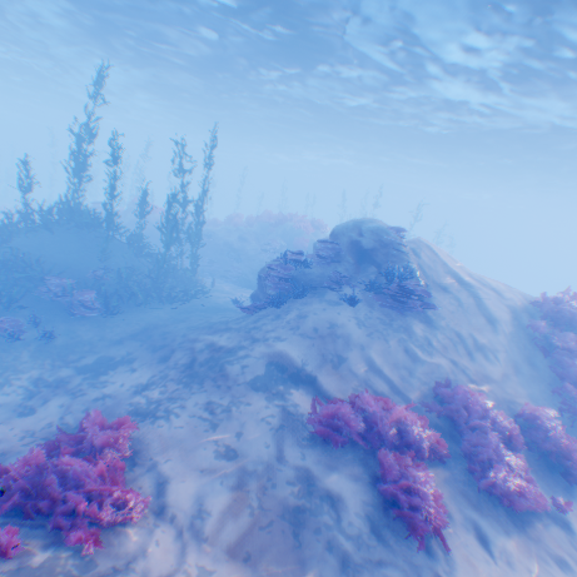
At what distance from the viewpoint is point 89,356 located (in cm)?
1178

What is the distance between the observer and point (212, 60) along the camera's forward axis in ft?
81.8

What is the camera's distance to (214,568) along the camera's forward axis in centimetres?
525

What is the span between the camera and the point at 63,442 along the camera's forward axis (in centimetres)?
717

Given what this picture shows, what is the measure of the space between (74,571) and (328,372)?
6087mm

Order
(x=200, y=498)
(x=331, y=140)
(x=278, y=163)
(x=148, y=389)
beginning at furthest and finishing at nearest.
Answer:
(x=278, y=163) > (x=331, y=140) > (x=148, y=389) > (x=200, y=498)

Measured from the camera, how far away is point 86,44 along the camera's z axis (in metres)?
26.4

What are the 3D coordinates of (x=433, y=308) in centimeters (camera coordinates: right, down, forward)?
(401, 56, 1109)

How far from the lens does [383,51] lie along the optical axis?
1919 cm

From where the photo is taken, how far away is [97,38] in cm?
2485

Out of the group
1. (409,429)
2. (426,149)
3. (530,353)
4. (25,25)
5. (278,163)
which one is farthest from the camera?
(278,163)

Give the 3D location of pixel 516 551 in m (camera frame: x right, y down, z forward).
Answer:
(3.74, 4.32, 6.54)

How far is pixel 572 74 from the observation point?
1783 cm

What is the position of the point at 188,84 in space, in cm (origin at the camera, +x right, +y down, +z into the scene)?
(-782, -1587, 3135)

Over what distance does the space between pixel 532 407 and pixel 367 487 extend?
505cm

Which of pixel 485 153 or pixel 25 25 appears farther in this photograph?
pixel 485 153

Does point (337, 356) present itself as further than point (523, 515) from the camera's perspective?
Yes

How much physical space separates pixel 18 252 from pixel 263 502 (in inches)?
544

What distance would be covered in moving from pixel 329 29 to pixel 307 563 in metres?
19.8

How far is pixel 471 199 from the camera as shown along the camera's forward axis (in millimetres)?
69909

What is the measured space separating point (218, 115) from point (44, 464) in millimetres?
40319

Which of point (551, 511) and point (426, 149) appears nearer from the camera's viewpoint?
point (551, 511)

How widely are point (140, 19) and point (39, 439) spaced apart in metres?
21.3
